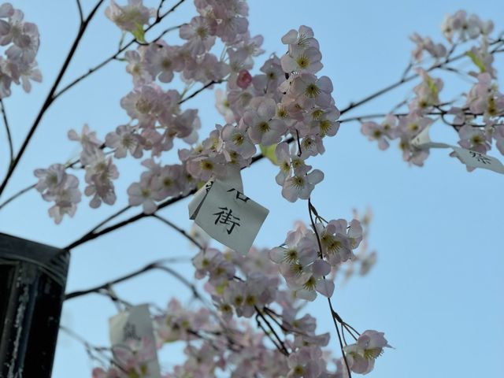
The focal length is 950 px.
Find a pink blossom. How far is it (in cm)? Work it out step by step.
Location: (264, 122)
Opposite edges: (256, 98), (271, 144)
Span in the image = sqrt((271 - 256)^2 + (144 - 98)^2) = 48 px
Real span: about 3.6 cm
Distance from the camera = focal length * real span / span in the image = 950 * 3.6 / 48 = 71.2 cm
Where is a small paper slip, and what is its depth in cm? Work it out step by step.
Location: (227, 215)
Opposite edges: (195, 194), (256, 235)
Span in the image = sqrt((256 - 195)^2 + (235 - 194)^2) = 73 px
Real span: about 5.2 cm
Distance from the camera = focal length * real span / span in the image = 950 * 5.2 / 73 = 67.7 cm
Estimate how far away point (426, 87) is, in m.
1.057
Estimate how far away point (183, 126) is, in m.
0.939
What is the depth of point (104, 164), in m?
0.951
